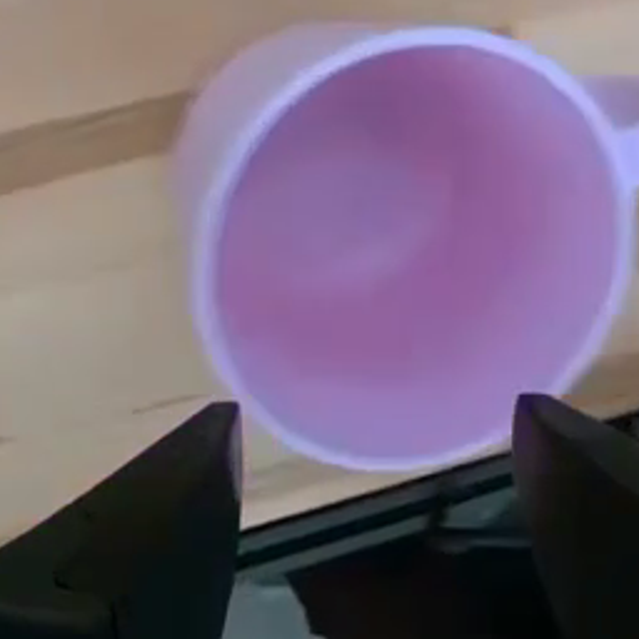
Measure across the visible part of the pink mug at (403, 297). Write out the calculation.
Real size ~ 8.8 cm
Edge pixels: (354, 468), (480, 31)
Size in pixels = sqrt((480 - 354)**2 + (468 - 31)**2) = 455 px
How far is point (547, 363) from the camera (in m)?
0.178
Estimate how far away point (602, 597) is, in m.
0.082
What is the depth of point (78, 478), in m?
0.258
